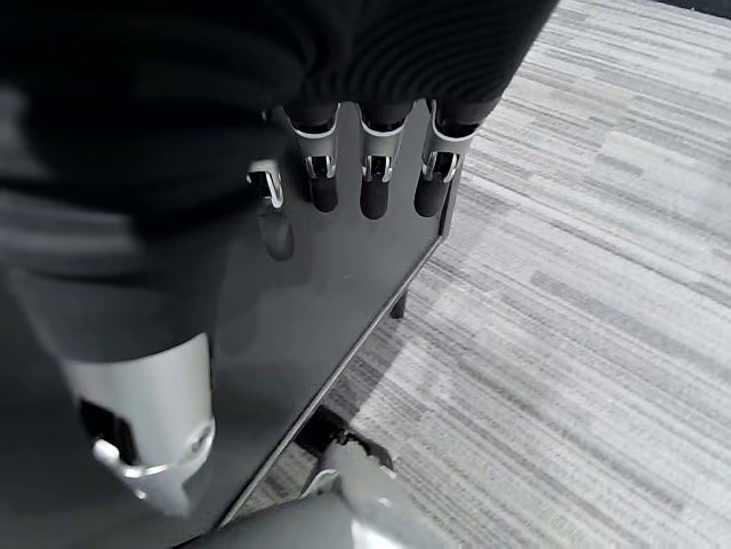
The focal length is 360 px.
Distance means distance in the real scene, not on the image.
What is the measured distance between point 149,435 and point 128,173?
6.1 centimetres

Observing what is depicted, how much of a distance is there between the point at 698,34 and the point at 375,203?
121.0 cm

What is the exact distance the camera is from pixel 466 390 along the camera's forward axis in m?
0.57

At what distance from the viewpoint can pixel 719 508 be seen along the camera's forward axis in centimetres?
46.6

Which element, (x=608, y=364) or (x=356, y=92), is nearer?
(x=356, y=92)

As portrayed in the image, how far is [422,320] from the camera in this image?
2.072 ft

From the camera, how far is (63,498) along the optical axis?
15.6cm

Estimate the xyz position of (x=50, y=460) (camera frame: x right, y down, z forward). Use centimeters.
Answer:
(-11.6, 6.6, 14.1)

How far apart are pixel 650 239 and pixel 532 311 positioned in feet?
0.85

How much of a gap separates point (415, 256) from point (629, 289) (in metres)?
0.47

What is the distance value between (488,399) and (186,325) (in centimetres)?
56.8

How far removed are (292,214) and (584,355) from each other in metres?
0.58

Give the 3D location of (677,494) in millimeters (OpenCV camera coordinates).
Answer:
(443, 275, 479)

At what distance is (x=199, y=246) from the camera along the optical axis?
6.6cm

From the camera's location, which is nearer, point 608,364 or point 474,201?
point 608,364

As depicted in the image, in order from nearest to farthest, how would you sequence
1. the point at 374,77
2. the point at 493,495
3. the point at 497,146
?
the point at 374,77
the point at 493,495
the point at 497,146

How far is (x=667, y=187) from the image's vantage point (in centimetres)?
68.3

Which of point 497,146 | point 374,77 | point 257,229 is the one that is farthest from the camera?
point 497,146

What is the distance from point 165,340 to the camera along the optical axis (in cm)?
7.3

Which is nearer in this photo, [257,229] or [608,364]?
[257,229]

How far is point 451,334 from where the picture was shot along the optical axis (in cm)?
61.3

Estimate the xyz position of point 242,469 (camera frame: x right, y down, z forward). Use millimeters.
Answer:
(-85, 144, 291)

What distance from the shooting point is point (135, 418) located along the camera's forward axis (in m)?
0.08
